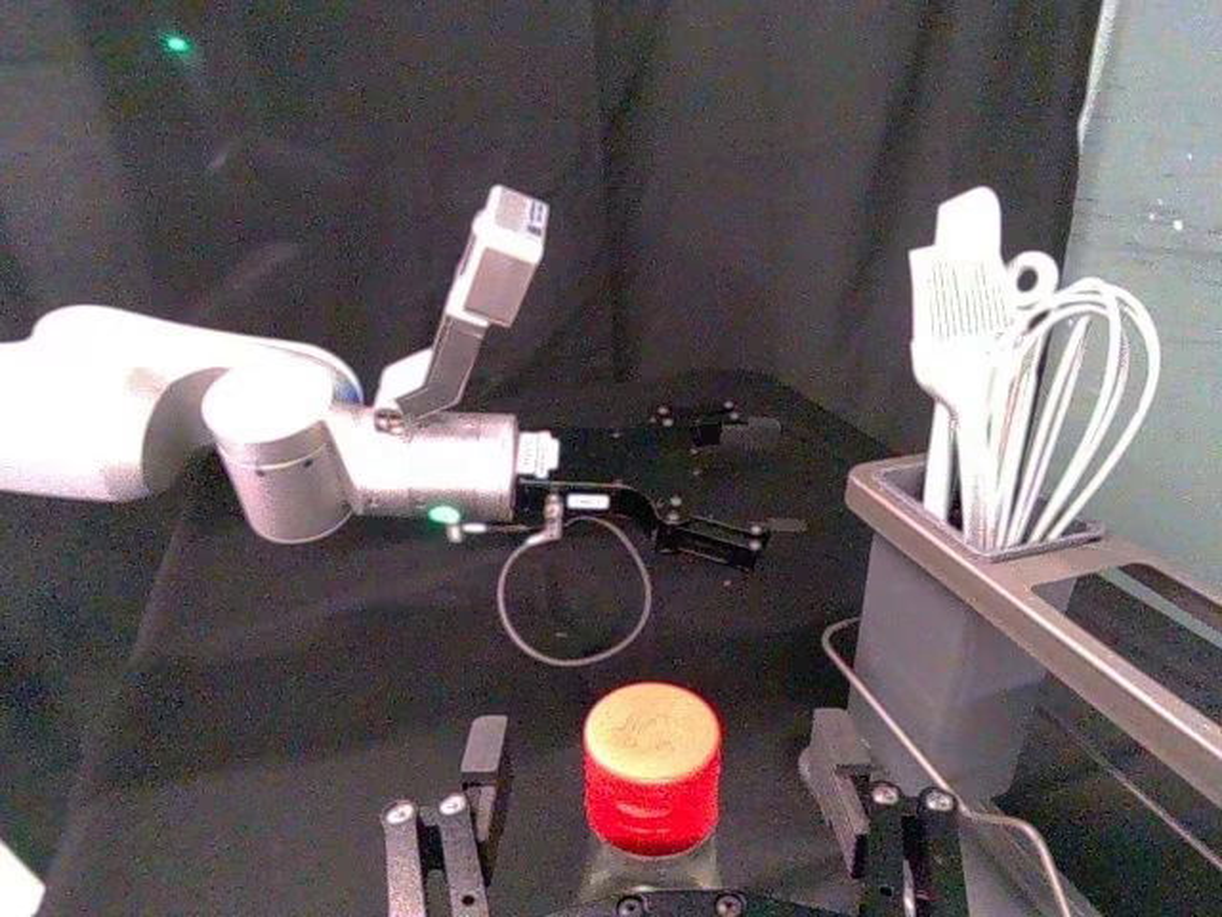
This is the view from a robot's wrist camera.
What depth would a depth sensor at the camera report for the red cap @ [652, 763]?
15.0 centimeters.
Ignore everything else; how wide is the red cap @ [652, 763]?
2.8 centimeters.
